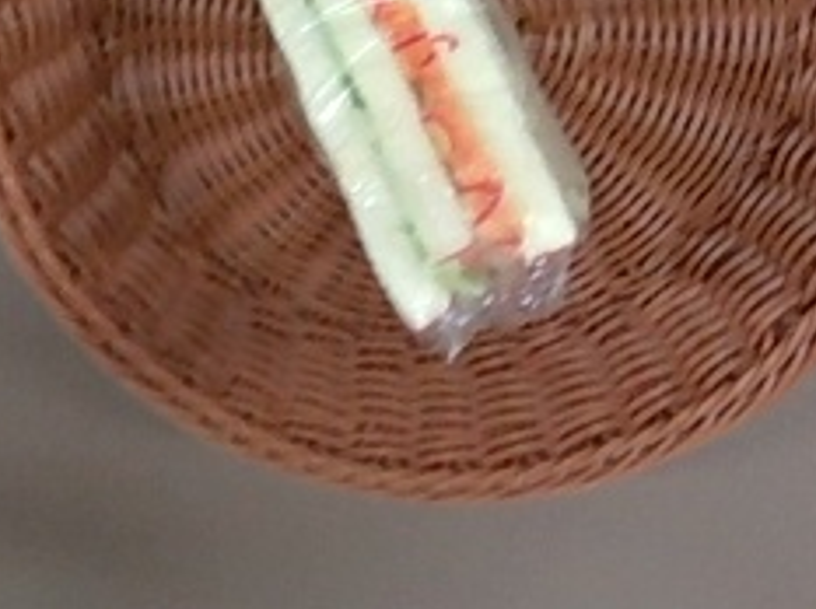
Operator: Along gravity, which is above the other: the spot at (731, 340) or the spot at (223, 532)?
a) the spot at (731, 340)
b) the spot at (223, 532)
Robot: a)
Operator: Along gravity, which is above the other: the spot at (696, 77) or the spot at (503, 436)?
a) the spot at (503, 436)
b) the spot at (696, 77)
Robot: a)
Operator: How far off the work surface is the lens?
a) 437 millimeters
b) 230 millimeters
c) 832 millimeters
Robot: a)
